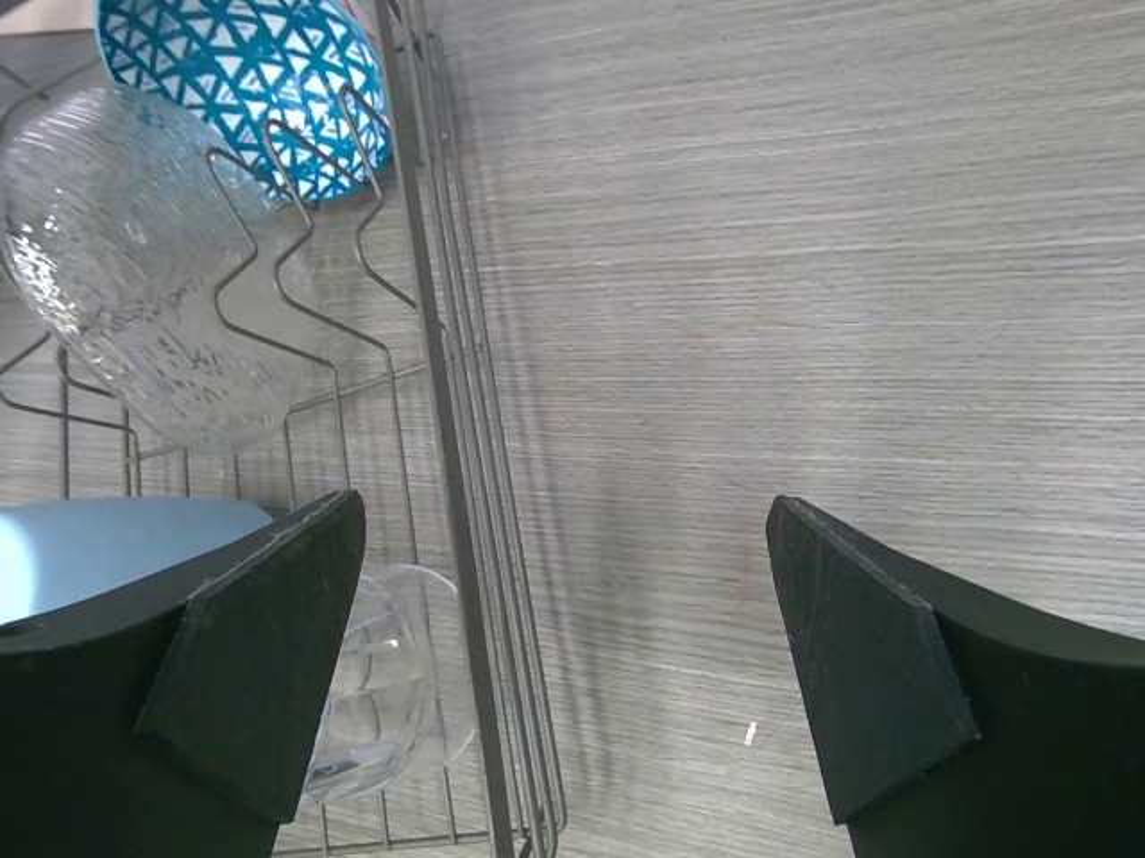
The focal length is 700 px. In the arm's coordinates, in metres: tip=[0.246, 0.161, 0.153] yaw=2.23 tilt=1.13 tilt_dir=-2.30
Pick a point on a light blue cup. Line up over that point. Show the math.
Light blue cup: at (244, 63)
Spot straight below the gripper: (693, 546)
Offset right in the image ≈ -0.174 m
Offset up in the image ≈ 0.207 m
Image right, in the arm's axes = (cos(yaw), sin(yaw)) = (cos(2.23), sin(2.23)) = (-0.612, 0.790)
Image up, in the arm's axes = (-sin(yaw), cos(yaw)) = (-0.790, -0.612)
Move = offset right · image right + offset up · image up = -0.174 · (-0.612, 0.790) + 0.207 · (-0.790, -0.612) = (-0.057, -0.264) m
Goal = tip + move = (0.246, 0.161) + (-0.057, -0.264) = (0.189, -0.103) m
Distance to move = √((-0.057)² + (-0.264)²) = 0.270 m
Already lined up (within 0.02 m)? 0.270 ≥ 0.02, so no
